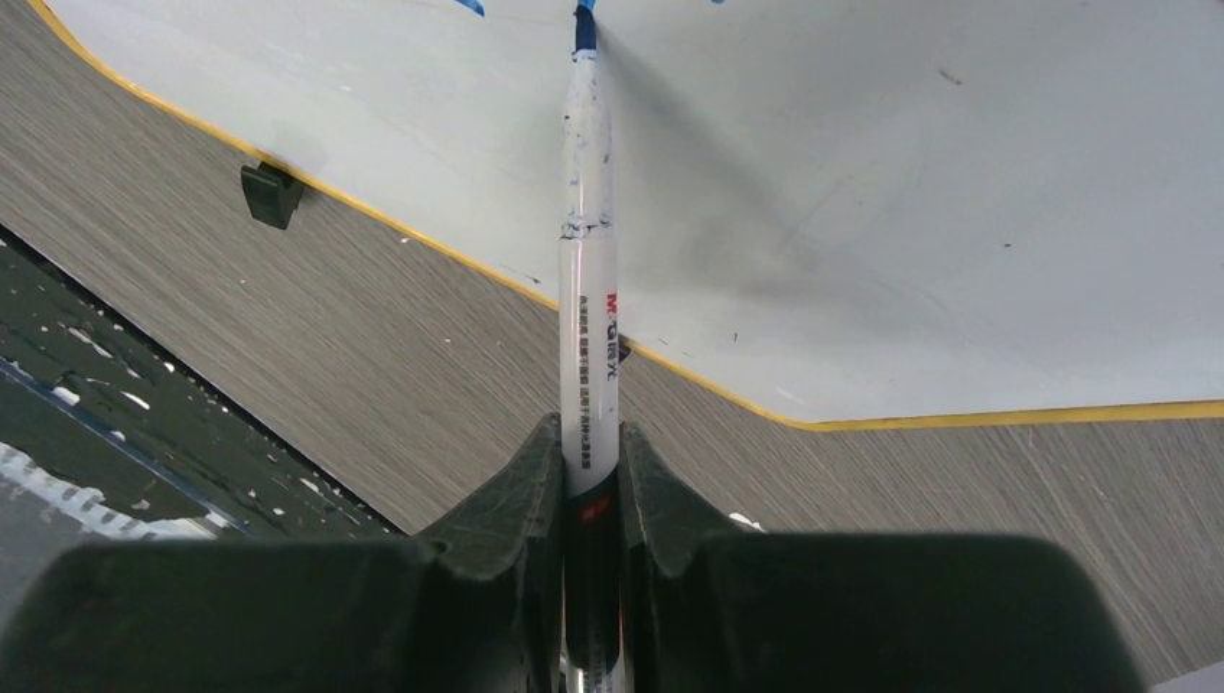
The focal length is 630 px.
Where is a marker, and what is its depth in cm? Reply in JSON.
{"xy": [588, 237], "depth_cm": 10.4}
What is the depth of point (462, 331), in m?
0.286
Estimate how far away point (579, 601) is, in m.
0.110
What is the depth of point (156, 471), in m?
0.324
